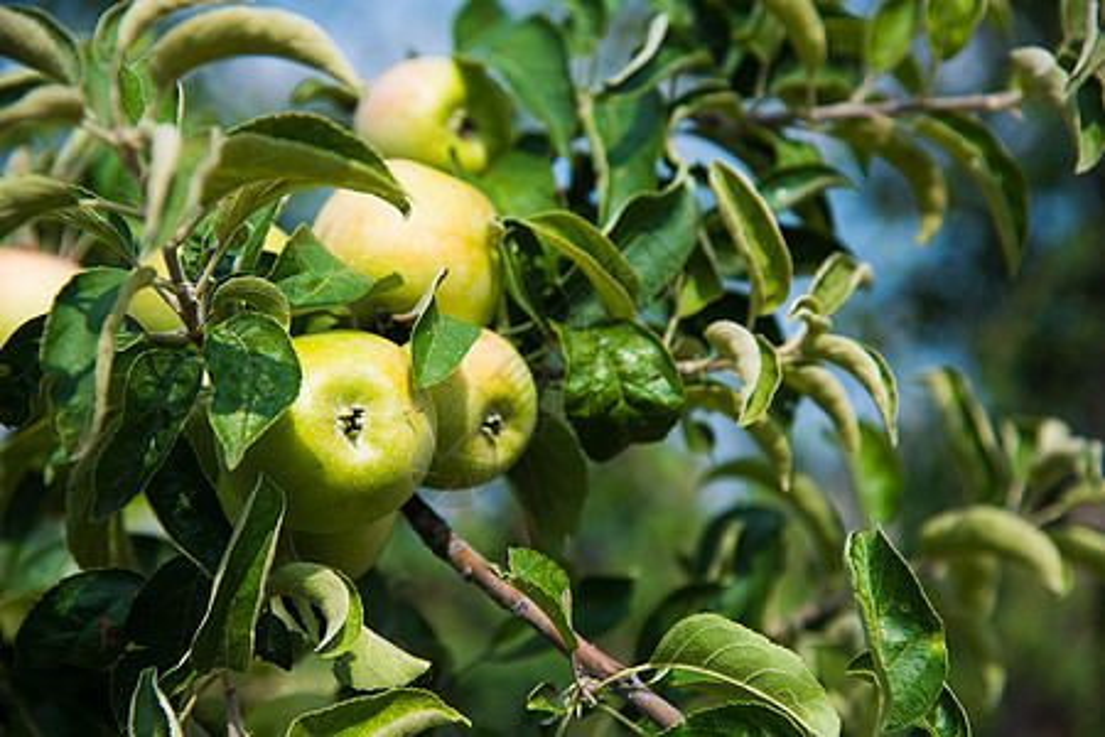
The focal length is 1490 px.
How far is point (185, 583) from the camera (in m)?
0.538
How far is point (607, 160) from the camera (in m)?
0.678
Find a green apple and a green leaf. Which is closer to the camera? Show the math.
Green apple: at (345, 436), depth ≈ 52.3 cm
Green leaf: at (298, 160), depth ≈ 46.0 cm
Comparison: 46.0 < 52.3
Closer: green leaf
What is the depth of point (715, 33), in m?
0.764
